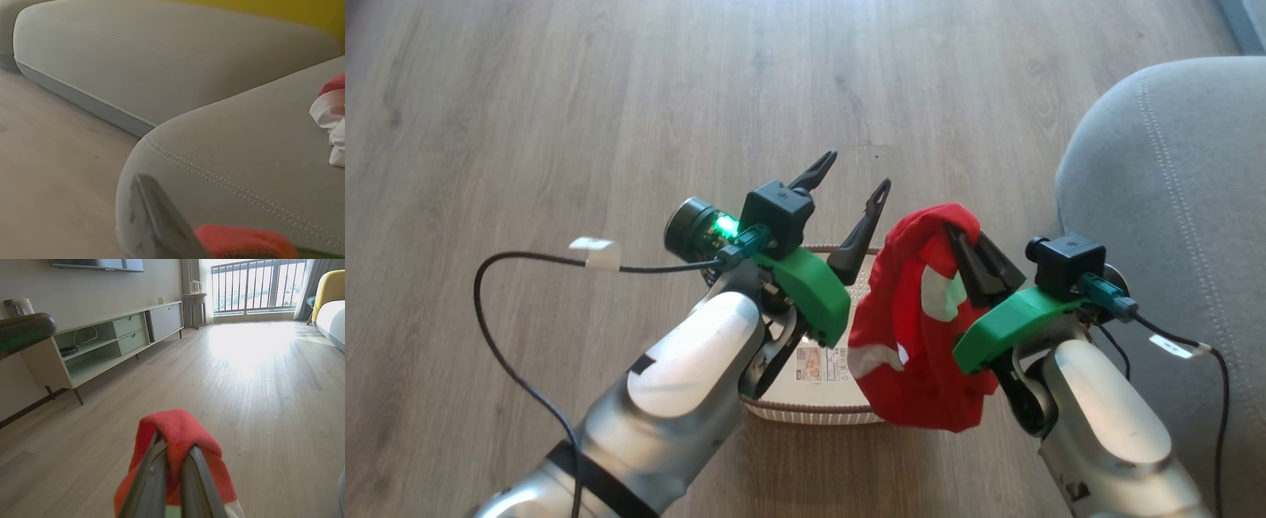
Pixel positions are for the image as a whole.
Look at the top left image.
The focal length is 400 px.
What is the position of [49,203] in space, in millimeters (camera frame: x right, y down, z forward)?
(-310, 190, 963)

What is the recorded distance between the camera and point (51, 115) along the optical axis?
1.40 metres

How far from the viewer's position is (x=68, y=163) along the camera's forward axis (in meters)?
1.14

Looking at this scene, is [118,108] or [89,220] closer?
[89,220]

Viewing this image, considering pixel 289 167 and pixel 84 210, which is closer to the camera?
pixel 289 167

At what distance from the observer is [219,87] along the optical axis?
1.01 metres

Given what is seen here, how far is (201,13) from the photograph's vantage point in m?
1.40

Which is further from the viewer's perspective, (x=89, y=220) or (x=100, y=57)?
(x=100, y=57)

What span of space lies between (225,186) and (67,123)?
91.8cm

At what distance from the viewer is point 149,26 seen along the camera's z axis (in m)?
1.25

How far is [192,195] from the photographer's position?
579mm

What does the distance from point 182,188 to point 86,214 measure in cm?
43.9

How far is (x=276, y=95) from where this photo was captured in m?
0.76

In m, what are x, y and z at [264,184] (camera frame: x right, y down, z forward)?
(0.110, 0.070, 0.541)

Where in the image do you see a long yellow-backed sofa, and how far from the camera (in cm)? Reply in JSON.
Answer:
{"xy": [165, 21], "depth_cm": 128.7}

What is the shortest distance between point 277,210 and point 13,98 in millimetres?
1261

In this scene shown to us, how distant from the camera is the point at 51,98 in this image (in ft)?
5.03

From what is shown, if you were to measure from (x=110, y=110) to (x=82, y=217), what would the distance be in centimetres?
46.9
